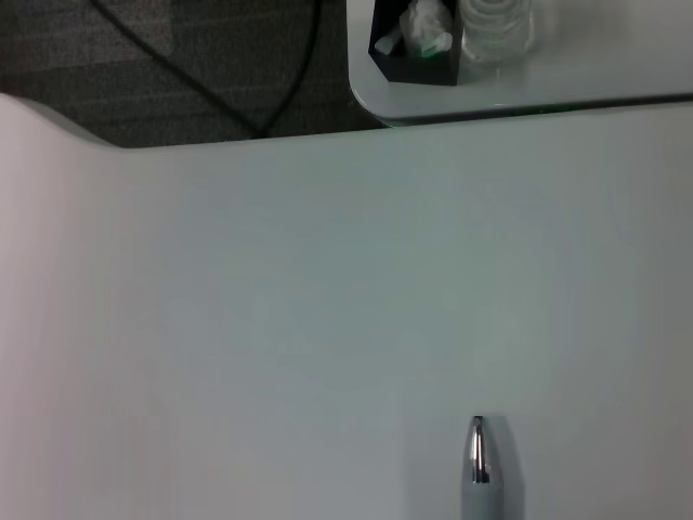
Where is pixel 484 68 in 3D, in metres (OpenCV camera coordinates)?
(0.152, -0.203, 0.693)

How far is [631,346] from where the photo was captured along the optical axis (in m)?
0.175

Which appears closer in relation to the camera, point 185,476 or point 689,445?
point 689,445

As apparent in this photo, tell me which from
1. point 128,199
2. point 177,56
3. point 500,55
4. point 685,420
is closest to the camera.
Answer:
point 685,420

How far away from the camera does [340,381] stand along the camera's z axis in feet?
0.640

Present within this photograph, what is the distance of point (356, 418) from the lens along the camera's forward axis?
0.638 ft

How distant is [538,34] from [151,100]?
831 mm

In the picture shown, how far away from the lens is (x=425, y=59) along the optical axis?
637 millimetres

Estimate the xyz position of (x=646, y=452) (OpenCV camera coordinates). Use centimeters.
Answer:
(8.1, 5.0, 17.6)

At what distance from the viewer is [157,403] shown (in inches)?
8.26

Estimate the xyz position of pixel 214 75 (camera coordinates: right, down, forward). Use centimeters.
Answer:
(-23.2, -35.1, 124.1)

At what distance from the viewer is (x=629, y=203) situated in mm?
174

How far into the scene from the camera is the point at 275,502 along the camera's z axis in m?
0.202

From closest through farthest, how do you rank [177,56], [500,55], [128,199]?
[128,199]
[500,55]
[177,56]

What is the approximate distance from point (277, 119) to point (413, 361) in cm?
107.5

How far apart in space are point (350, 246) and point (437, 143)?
0.038m

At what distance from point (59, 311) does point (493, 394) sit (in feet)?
0.458

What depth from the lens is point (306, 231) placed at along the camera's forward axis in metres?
0.195

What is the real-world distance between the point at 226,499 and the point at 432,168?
0.119 meters

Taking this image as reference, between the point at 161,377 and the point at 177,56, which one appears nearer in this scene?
the point at 161,377

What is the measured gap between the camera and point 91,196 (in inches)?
8.33

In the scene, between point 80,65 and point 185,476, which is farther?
point 80,65

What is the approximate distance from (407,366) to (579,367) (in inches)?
1.83
